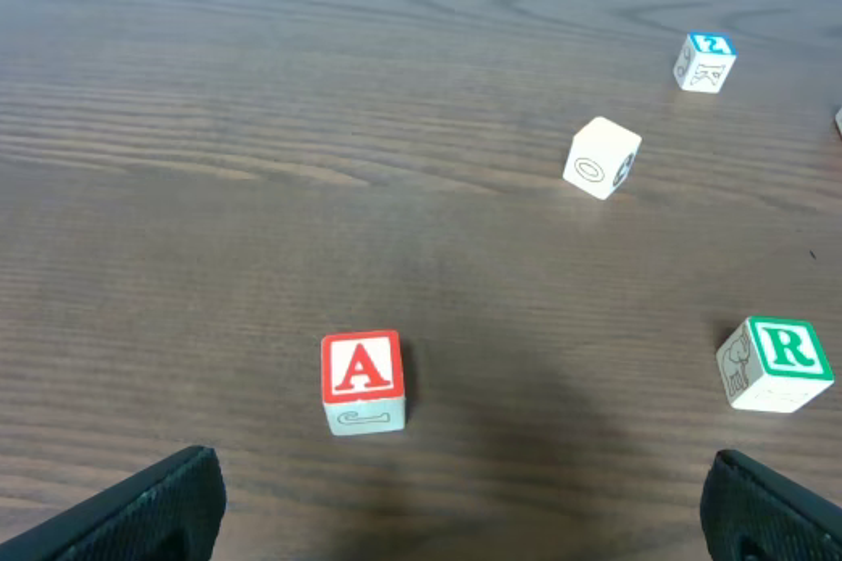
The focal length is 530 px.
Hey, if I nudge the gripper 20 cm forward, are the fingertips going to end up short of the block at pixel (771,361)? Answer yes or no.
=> No.
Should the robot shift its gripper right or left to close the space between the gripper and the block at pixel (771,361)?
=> right
